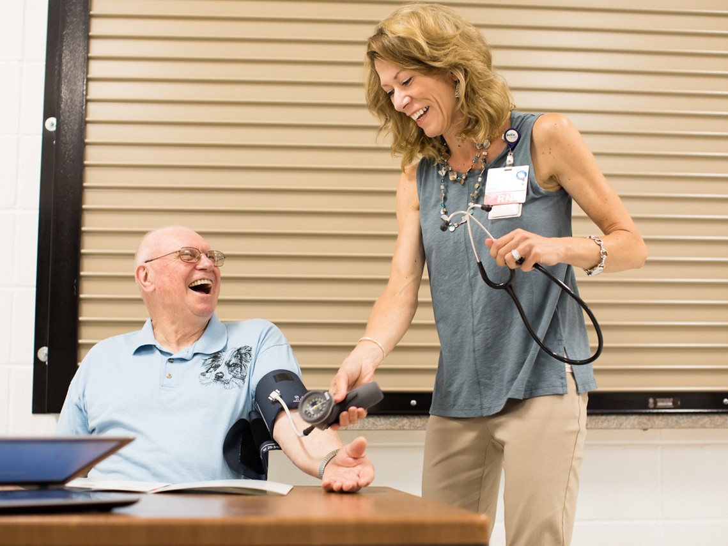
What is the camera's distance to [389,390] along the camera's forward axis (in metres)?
2.45

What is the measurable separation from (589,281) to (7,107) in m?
2.20

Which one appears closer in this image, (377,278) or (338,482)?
(338,482)

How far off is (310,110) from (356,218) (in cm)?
43

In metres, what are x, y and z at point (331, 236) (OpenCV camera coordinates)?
(-0.12, -0.13, 2.51)

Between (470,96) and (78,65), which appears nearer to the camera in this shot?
(470,96)

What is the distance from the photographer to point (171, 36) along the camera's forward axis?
2.51m

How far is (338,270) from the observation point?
250cm

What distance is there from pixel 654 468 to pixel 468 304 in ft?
4.17

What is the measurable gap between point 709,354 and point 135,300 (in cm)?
210

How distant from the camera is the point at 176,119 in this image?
249 centimetres

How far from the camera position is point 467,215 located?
1707 mm

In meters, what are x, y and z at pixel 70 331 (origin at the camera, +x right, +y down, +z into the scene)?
(-1.02, 0.20, 2.40)

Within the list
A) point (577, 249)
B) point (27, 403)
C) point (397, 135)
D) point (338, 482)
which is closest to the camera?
point (338, 482)

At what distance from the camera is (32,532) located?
30.0 inches

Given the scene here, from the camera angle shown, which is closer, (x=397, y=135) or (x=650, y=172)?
(x=397, y=135)

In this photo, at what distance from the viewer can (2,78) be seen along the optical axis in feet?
8.13

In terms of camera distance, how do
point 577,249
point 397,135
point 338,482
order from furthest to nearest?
1. point 397,135
2. point 577,249
3. point 338,482

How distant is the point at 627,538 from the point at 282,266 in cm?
158

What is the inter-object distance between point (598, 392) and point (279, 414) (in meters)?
1.31

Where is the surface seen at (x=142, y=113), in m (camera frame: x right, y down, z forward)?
(-0.80, -0.58, 2.49)

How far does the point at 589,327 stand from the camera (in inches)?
98.9

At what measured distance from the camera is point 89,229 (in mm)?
2452
